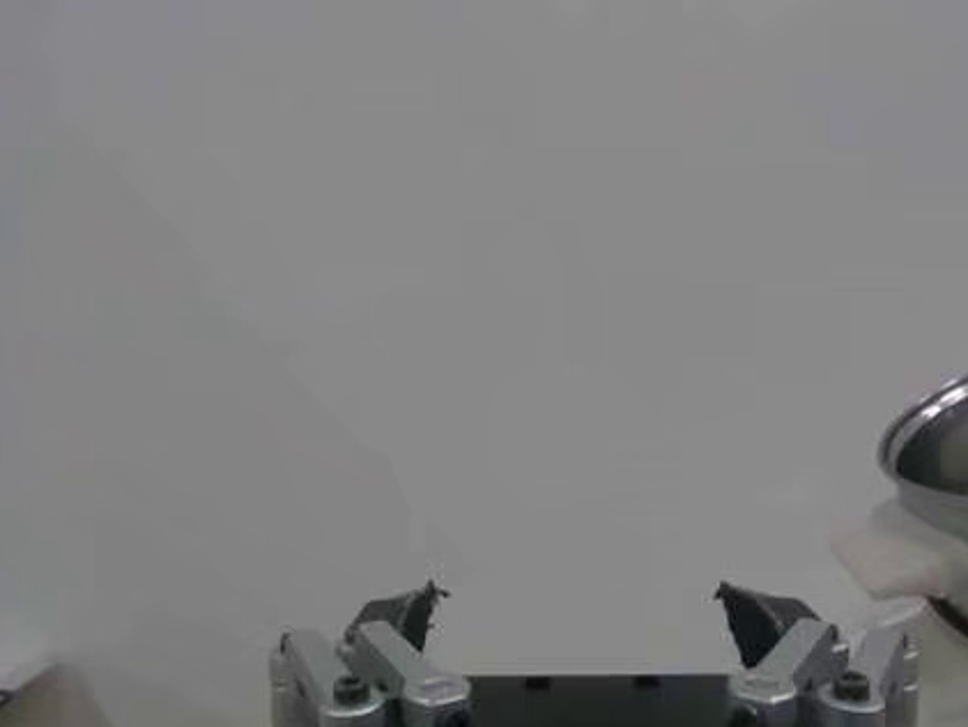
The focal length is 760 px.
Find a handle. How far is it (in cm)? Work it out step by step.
Pixel: (907, 560)
Edges: (863, 588), (944, 534)
Span in the image = √((944 - 863)² + (588 - 534)²) = 97 px
Real span ≈ 4.3 cm
Depth = focal length · real span / span in the image = 760 · 4.3 / 97 = 33.7 cm
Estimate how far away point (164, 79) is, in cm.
58.6
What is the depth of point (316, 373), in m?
0.625
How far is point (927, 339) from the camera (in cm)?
61.1
